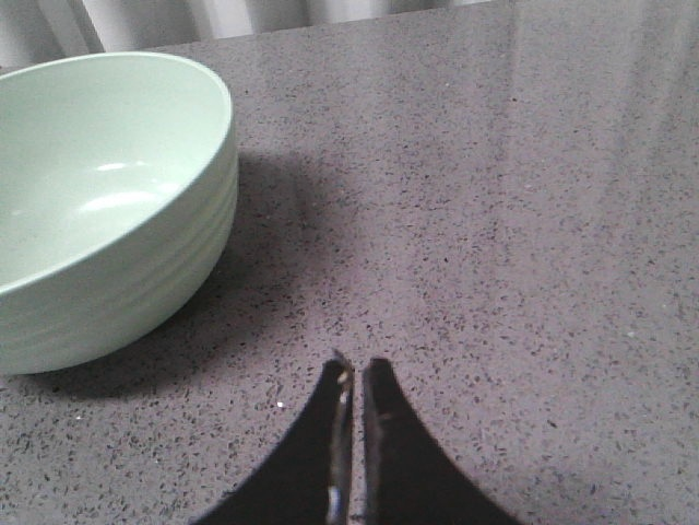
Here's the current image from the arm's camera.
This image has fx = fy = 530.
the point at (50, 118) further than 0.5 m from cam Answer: no
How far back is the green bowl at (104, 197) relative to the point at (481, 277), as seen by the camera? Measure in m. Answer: approx. 0.058 m
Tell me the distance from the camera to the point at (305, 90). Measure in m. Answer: approx. 0.458 m
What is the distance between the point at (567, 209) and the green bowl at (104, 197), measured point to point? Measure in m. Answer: approx. 0.282 m
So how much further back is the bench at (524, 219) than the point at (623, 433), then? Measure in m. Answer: approx. 0.095 m
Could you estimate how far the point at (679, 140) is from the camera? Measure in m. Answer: approx. 0.342 m
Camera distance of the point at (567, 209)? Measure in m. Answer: approx. 0.310 m
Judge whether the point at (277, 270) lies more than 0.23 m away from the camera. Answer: yes
